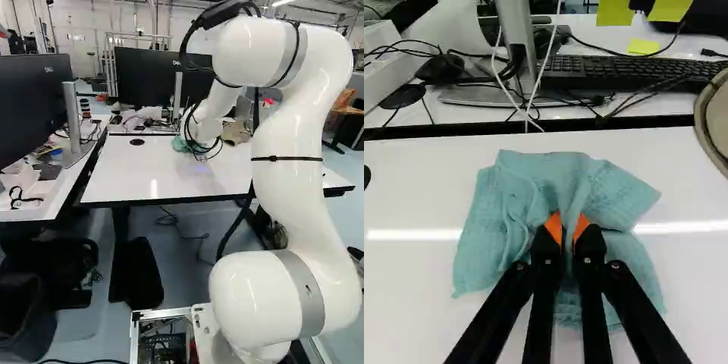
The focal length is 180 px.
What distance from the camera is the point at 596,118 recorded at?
308 millimetres

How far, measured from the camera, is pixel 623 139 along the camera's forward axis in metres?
0.29

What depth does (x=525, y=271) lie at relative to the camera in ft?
0.40

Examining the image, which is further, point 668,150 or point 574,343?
point 668,150

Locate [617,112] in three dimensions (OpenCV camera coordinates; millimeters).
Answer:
(129, -125, 317)

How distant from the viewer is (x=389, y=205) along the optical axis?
0.812 ft

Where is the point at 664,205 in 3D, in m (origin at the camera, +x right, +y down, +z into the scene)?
(0.150, 0.029, 0.214)

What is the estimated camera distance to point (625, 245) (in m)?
0.17

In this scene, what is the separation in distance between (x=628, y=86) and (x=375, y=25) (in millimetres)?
524

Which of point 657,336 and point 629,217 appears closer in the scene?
point 657,336

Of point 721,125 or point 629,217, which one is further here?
point 721,125

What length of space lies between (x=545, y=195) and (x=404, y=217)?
0.591ft

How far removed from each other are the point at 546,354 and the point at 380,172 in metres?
0.33

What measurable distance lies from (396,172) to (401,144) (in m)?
0.06

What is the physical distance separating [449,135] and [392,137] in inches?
3.91

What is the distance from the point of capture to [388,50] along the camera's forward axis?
1.294 feet

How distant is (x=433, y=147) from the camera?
30.6cm

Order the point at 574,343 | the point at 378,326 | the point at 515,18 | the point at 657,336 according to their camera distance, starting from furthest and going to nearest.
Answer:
the point at 515,18
the point at 378,326
the point at 574,343
the point at 657,336

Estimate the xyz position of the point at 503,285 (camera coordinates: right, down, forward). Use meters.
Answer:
(-0.026, 0.063, 0.111)

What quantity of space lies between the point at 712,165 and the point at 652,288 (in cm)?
21.5

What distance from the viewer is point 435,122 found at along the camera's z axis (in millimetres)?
339

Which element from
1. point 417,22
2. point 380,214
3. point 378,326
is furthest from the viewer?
point 417,22

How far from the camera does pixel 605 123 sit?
0.31m
